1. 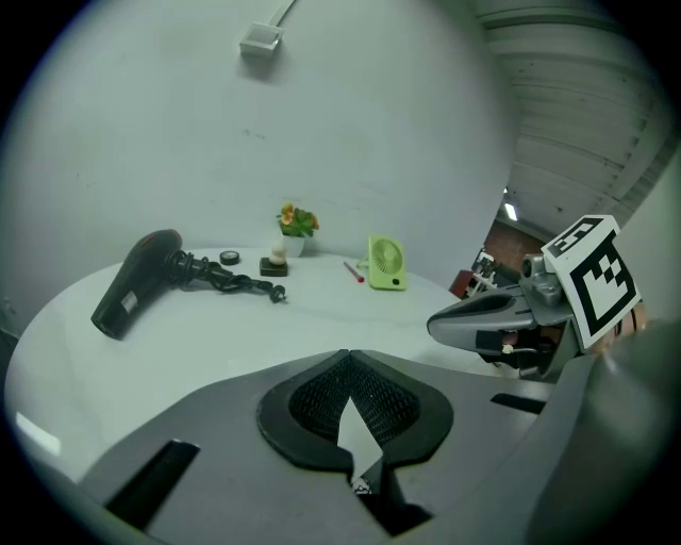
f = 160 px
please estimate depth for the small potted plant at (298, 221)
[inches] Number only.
16.3

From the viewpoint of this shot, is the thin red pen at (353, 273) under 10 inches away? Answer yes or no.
no

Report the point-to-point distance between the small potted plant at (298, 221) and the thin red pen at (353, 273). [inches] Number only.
8.6

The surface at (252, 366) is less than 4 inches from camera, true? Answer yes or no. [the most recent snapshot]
no

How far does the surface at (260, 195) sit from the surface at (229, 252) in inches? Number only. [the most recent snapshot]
7.1

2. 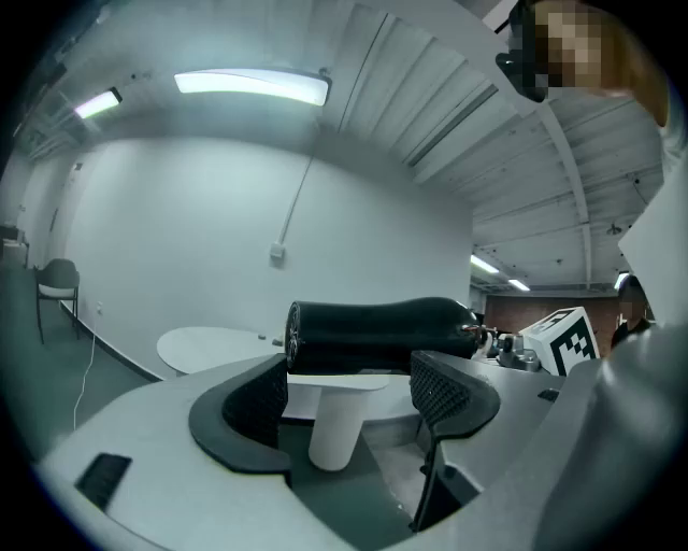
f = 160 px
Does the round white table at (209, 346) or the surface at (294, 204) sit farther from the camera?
surface at (294, 204)

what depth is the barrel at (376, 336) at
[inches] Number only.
3.4

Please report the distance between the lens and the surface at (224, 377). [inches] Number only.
1.8

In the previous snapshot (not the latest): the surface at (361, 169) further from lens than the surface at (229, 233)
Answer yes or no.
yes

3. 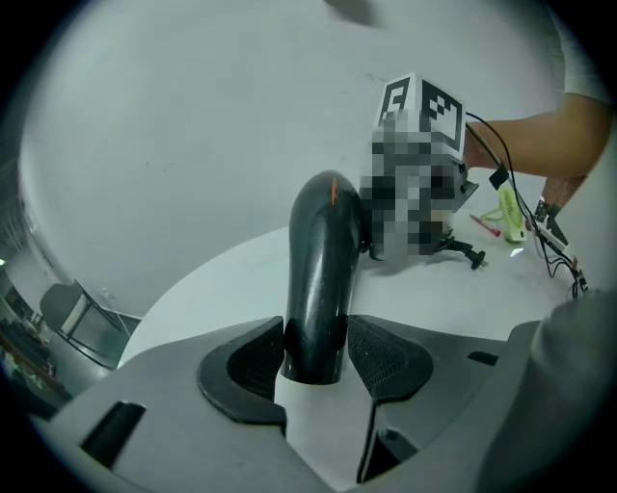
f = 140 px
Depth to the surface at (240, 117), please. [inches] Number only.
8.7

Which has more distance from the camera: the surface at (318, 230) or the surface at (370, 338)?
surface at (318, 230)

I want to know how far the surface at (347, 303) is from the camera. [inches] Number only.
3.9

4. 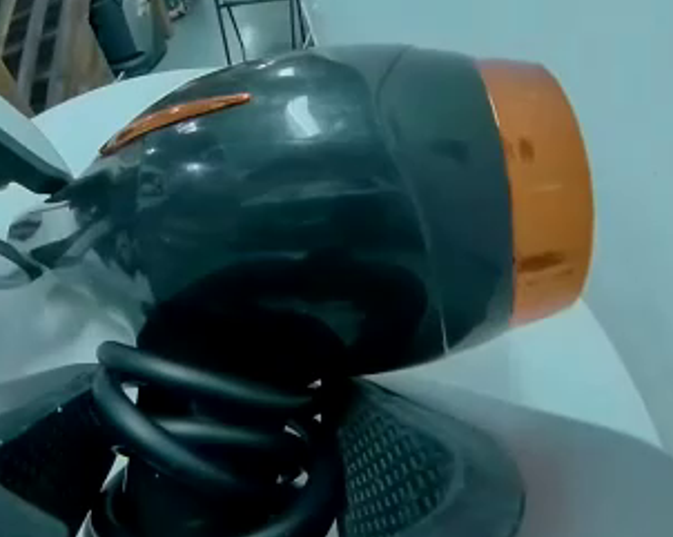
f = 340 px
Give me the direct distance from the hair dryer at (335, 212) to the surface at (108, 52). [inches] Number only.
104.7

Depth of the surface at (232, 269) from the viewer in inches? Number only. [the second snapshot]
40.9

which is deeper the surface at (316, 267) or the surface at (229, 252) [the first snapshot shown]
surface at (316, 267)

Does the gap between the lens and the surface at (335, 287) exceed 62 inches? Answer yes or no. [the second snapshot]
no

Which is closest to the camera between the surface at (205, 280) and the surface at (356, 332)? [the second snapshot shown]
surface at (356, 332)

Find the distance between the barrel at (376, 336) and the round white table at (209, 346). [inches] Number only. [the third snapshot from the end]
36.6

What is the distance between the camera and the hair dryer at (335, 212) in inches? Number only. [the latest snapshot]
2.5

